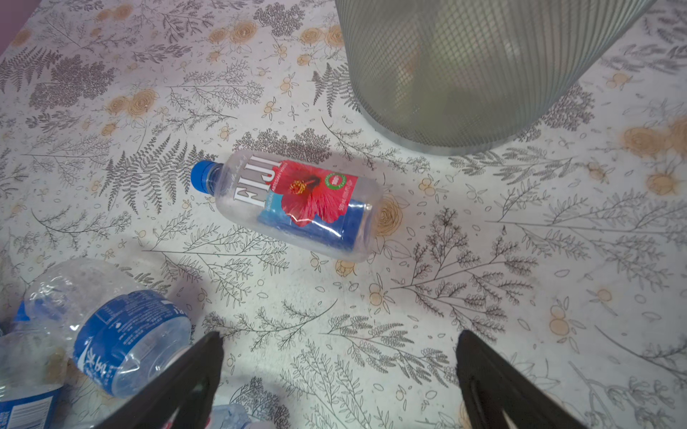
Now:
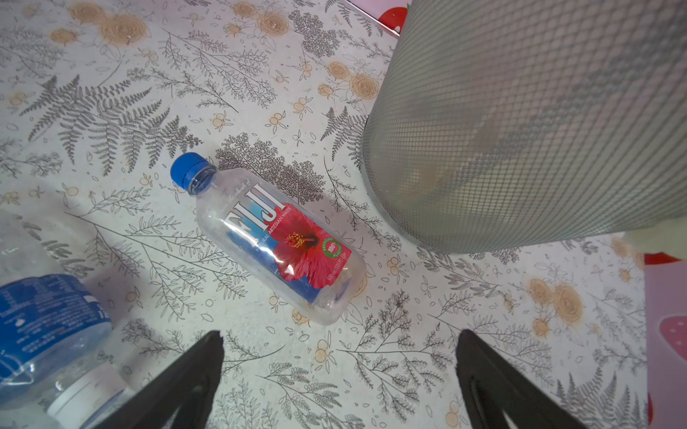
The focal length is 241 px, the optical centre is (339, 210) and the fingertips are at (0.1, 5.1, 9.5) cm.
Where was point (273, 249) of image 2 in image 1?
[281, 204]
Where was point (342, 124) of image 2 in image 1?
[330, 80]
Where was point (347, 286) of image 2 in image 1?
[371, 217]
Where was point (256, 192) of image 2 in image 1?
[253, 162]
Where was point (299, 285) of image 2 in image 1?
[315, 227]
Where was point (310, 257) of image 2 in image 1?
[316, 196]
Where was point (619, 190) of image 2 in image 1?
out of view
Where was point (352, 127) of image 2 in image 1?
[340, 77]
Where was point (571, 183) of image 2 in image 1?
out of view
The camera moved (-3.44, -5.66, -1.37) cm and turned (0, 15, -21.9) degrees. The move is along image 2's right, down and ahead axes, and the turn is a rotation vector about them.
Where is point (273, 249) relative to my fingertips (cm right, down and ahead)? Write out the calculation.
Same point in image 1: (281, 204)
Lens distortion: small
Corrected for the turn = (281, 204) rotated by (0, -15, 21.9) degrees = (217, 167)
Shift in y = 167 − 249 = -82 px
Pixels from centre = 167 − 210 = -43 px
Depth = (focal length × move down − pixels from centre × move ahead) / shift = (241 × (-5.66) − (-43) × (-1.37)) / (-82) = (-1364.06 − 58.91) / (-82) = -1422.97 / (-82) = 17.4 cm
Right of the camera ≈ -4.7 cm
Down from the camera ≈ 2.6 cm
From the fingertips = (right, down, depth) − fingertips = (-4.7, 2.6, 17.4) − (0.1, 5.1, 9.5) = (-4.8, -2.5, 7.9) cm
Between the fingers? no
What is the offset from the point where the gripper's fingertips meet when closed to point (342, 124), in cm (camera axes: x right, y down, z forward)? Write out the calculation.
Same point in image 1: (330, 80)
Lens distortion: small
Corrected for the turn = (330, 80) rotated by (0, -15, 21.9) degrees = (318, 72)
Shift in y = 72 − 124 = -52 px
Pixels from centre = 72 − 210 = -138 px
Depth = (focal length × move down − pixels from centre × move ahead) / shift = (241 × (-5.66) − (-138) × (-1.37)) / (-52) = (-1364.06 − 189.06) / (-52) = -1553.12 / (-52) = 29.9 cm
Right of the camera ≈ 0.4 cm
Down from the camera ≈ -9.9 cm
From the fingertips = (right, down, depth) − fingertips = (0.4, -9.9, 29.9) − (0.1, 5.1, 9.5) = (0.3, -15.0, 20.4) cm
Between the fingers? no
